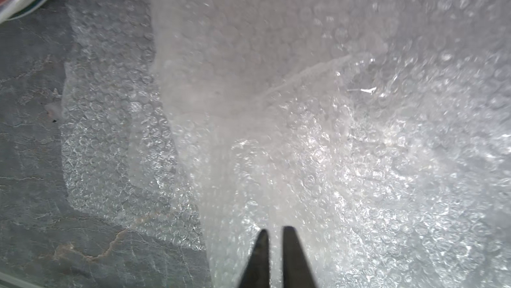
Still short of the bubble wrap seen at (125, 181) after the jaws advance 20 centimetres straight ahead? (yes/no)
no

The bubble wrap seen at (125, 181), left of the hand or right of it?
left

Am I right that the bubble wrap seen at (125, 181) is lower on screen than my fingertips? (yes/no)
no

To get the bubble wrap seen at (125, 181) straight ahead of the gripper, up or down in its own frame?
down

